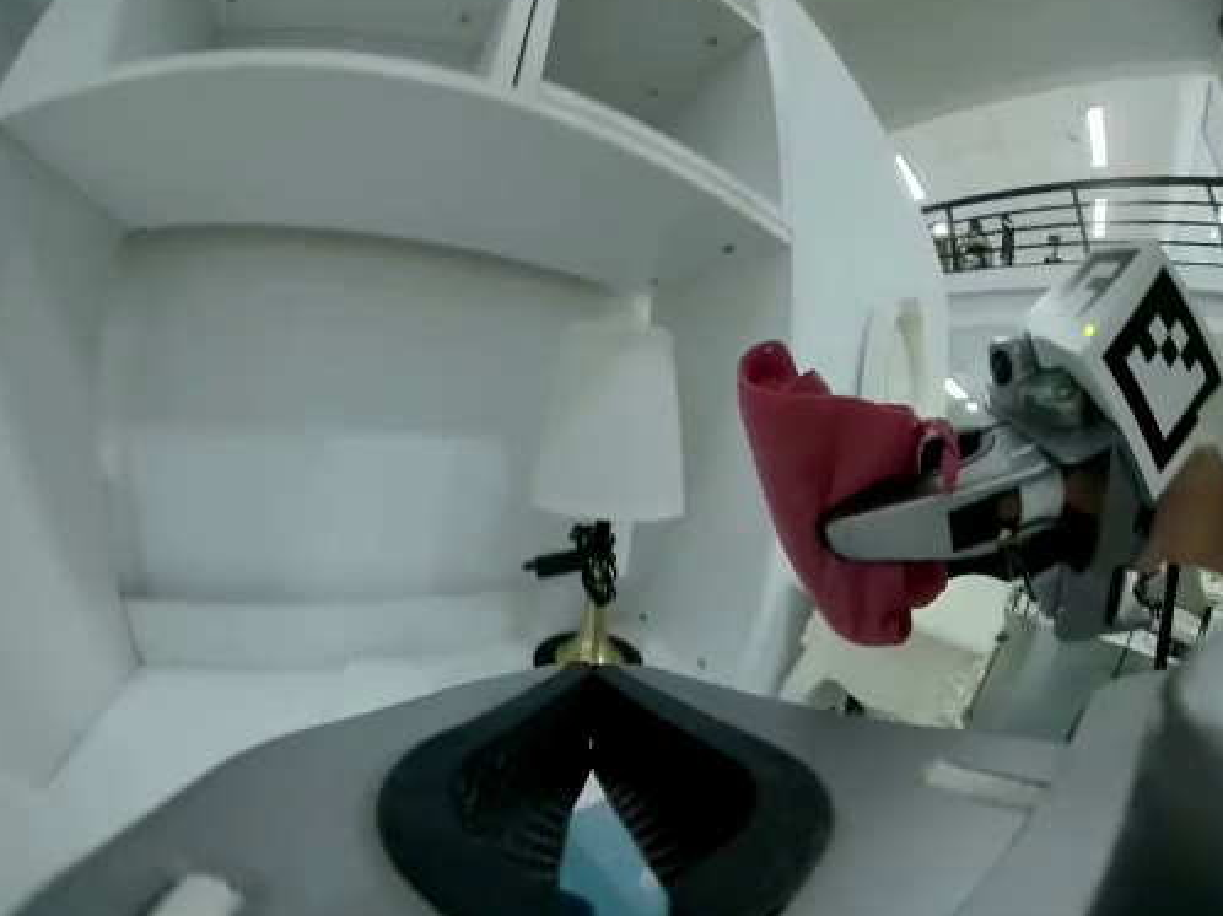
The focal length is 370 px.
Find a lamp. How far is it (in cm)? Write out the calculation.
Pixel: (610, 455)
Edges: (535, 488), (684, 500)
Size in the image = sqrt((684 - 535)^2 + (500 - 488)^2) = 149 px
Physical size ≈ 13.5 cm
Depth = focal length * physical size / size in the image = 370 * 13.5 / 149 = 33.5 cm
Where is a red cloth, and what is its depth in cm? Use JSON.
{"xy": [821, 448], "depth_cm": 14.4}
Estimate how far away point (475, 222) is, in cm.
31.2
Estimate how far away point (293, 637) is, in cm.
33.7
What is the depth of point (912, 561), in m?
0.130
